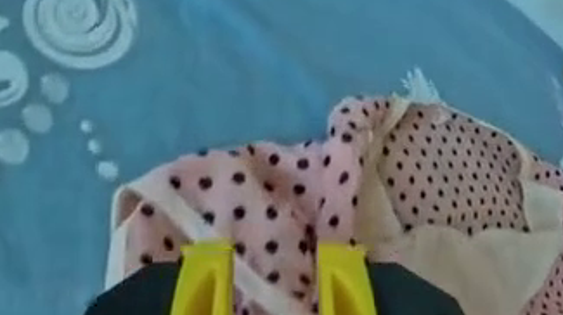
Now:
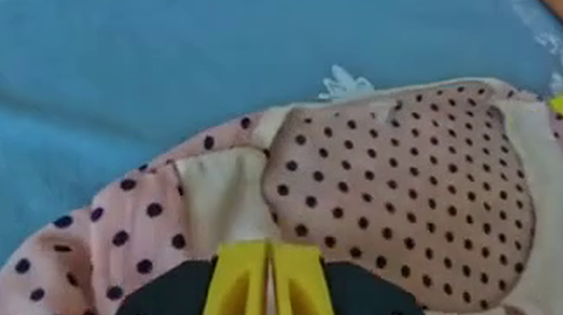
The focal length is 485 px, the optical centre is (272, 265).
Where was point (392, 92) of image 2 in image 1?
[458, 113]
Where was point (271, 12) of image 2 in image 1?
[386, 11]
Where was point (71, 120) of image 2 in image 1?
[243, 13]
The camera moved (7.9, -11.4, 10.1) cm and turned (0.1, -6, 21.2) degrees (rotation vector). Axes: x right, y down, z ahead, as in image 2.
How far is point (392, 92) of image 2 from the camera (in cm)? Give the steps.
Same point in image 1: (458, 113)
Lens distortion: too large to triangulate
Depth ≈ 44.7 cm
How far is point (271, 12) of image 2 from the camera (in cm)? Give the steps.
Same point in image 1: (386, 11)
Lens distortion: too large to triangulate
Depth ≈ 45.6 cm
